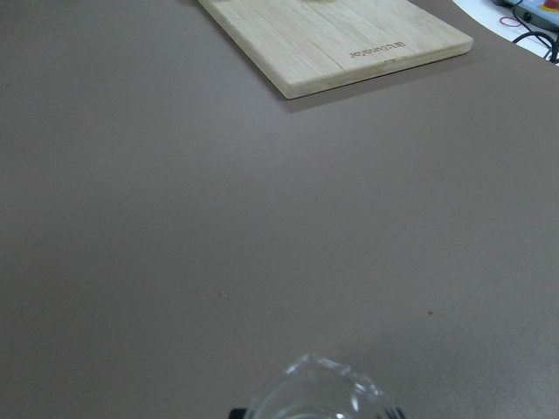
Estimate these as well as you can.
Please tell me the depth of the point at <246, 34> as seen from the camera. Tell me briefly.
The depth is 0.441 m.
Please tell me the depth of the point at <499, 14> as seen from the camera. Tell me briefly.
The depth is 0.801 m.
Please tell me the depth of the point at <522, 288> as seen from the camera. Tell me briefly.
The depth is 0.256 m.
Please tell me the depth of the point at <48, 317> as seen from the camera. Tell me briefly.
The depth is 0.231 m.
Please tell me the depth of the point at <317, 170> as seen from the camera. Tell me briefly.
The depth is 0.323 m.
Please tell me the depth of the point at <146, 120> as seen from the camera. Tell me briefly.
The depth is 0.359 m.
what is distance of the point at <71, 191> to the camera
Tell me briefly.
Maybe 0.298 m.
how far is it the point at <499, 14> to the point at <71, 191>
Tell me briefly.
Around 0.861 m, point to point.
